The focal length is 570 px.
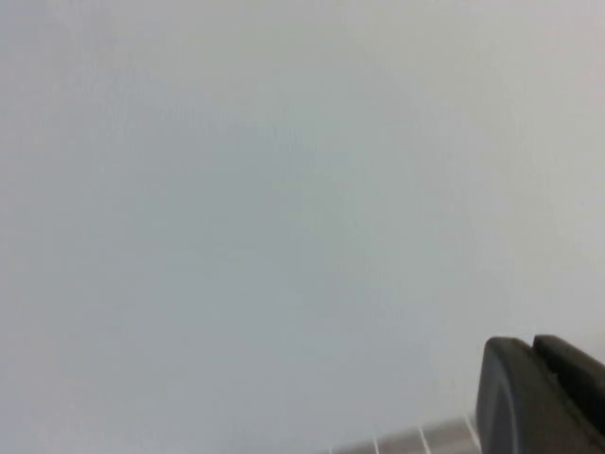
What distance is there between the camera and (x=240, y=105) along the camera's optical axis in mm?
413

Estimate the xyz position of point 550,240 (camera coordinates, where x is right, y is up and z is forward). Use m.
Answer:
(0.210, -0.001, 0.484)

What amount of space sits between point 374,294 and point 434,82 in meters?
0.175

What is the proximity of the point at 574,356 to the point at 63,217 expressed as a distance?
401mm

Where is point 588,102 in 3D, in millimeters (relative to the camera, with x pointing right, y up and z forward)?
(222, 105, 444)

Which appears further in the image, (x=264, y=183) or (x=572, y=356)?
(x=264, y=183)

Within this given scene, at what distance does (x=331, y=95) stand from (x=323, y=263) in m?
0.133

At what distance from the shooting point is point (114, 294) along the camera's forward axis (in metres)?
0.454

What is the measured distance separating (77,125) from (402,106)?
0.770ft

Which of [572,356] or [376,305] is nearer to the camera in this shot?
[572,356]

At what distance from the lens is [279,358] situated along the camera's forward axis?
0.490 metres

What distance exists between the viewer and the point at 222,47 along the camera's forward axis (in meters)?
0.398

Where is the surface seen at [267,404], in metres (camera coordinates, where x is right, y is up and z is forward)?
(-0.027, -0.144, 0.502)

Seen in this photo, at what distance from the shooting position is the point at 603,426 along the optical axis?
0.277ft

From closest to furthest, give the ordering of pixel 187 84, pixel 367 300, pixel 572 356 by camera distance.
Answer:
pixel 572 356, pixel 187 84, pixel 367 300

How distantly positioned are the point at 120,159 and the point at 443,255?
267 mm

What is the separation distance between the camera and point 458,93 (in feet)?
1.405

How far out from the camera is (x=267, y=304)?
18.56 inches

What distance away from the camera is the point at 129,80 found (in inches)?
15.74

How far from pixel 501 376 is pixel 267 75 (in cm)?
34.4

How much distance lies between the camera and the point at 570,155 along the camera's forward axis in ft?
1.510

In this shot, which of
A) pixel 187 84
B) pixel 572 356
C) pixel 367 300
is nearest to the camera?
pixel 572 356

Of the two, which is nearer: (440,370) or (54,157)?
(54,157)
